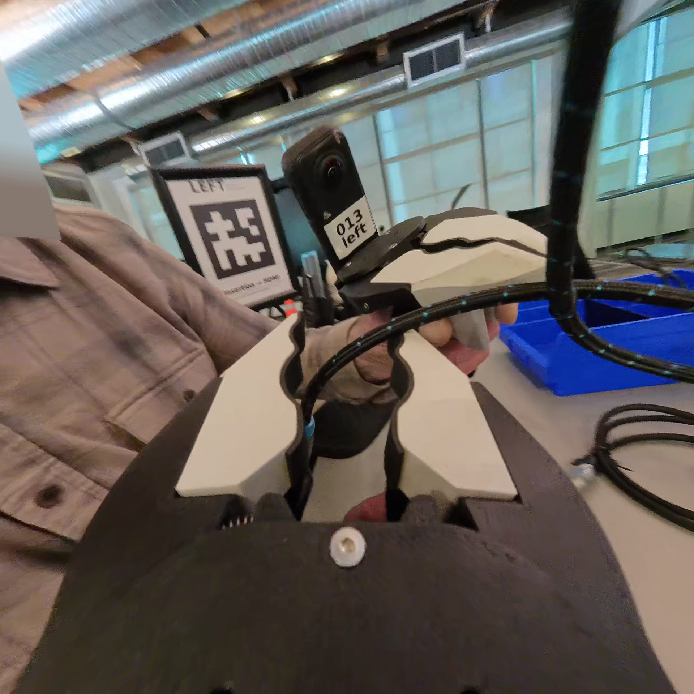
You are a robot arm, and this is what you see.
Q: I'd like the distance from the camera to the white table at <526, 413>. Answer in meters.
A: 0.401 m
Q: I'd like the distance from the camera to the spot at <555, 643>. Answer in meters.
A: 0.040 m
Q: I'd like the distance from the camera to the framed marker card at <229, 232>. Answer in meters.
A: 0.632 m
Q: I'd like the distance from the camera to the blue bin at <578, 367>. Answer in meters.
A: 0.392 m
Q: I'd like the distance from the camera to the spot at <231, 559>. Answer in meters.
A: 0.048 m
Q: I'd like the distance from the camera to the spot at <433, 42>. Answer in meters.
A: 3.383 m
Q: i need the depth for the spot at <442, 3>
Answer in meters.
A: 2.487 m
